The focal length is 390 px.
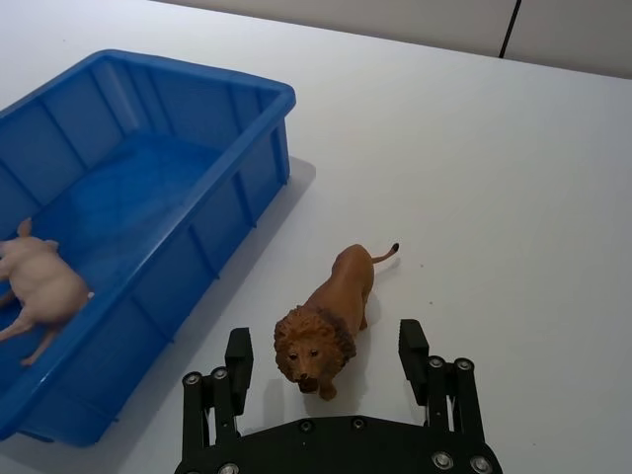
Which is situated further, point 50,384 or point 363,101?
point 363,101

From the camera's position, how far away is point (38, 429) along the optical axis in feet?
0.51

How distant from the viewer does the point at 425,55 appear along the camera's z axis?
416 millimetres

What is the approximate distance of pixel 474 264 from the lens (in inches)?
9.85

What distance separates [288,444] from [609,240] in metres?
0.26

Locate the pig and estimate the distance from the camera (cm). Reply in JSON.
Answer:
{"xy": [39, 285], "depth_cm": 21.4}

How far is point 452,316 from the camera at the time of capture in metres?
0.23

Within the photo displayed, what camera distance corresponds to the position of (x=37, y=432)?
0.520 ft

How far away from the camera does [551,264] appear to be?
247 millimetres

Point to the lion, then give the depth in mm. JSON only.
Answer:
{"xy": [330, 311], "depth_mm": 165}

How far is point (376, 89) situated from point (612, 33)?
22.0 centimetres

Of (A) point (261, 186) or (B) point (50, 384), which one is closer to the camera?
(B) point (50, 384)

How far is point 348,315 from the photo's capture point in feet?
0.56

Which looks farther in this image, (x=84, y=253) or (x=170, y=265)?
(x=84, y=253)

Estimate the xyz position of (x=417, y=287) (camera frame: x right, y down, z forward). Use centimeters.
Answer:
(6.4, 3.1, 24.2)

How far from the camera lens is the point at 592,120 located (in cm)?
33.3

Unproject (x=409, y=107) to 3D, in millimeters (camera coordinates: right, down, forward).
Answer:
(89, -122, 362)

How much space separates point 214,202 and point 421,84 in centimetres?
26.7

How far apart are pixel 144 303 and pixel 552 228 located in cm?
26.0
